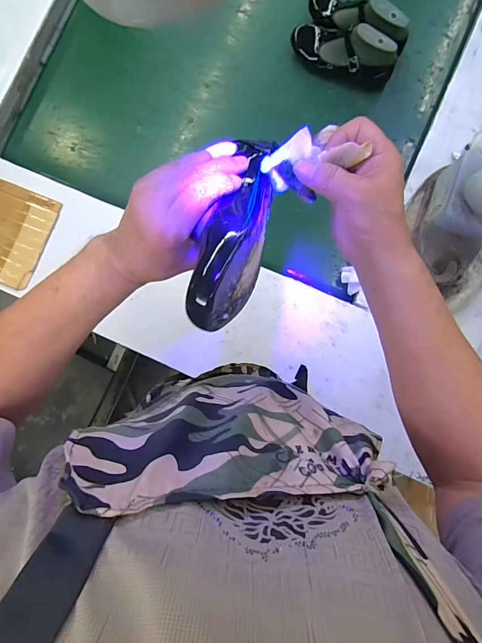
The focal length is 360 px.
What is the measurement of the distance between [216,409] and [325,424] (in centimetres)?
9.3

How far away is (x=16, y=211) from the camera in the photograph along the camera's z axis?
0.738m

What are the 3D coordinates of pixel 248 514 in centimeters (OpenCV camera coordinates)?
(0.5, 11.5, 21.7)

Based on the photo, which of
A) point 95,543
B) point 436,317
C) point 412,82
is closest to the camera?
point 95,543

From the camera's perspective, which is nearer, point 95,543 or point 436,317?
point 95,543

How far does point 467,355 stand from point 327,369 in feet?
1.138

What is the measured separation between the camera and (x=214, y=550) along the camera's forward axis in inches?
7.21

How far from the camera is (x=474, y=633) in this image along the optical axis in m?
0.175

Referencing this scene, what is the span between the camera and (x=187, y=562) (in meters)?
0.170

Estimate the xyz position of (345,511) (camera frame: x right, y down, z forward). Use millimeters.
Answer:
(65, 118, 225)

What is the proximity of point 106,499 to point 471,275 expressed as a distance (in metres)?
0.676

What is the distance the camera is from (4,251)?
0.734 meters

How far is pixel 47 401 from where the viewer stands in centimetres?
112.8

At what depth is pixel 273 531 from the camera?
20.6cm

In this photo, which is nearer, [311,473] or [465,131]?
[311,473]

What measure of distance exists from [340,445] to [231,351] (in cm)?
40.3

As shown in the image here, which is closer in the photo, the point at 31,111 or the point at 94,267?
the point at 94,267

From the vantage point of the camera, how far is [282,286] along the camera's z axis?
67.8 cm

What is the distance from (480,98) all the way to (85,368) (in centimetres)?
120.6

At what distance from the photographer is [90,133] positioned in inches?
31.90

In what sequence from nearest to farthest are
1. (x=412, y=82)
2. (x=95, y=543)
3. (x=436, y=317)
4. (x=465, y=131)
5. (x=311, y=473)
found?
(x=95, y=543) < (x=311, y=473) < (x=436, y=317) < (x=465, y=131) < (x=412, y=82)

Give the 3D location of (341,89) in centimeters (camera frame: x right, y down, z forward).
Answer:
(21.6, -49.5, 77.5)

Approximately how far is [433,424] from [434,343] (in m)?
0.073
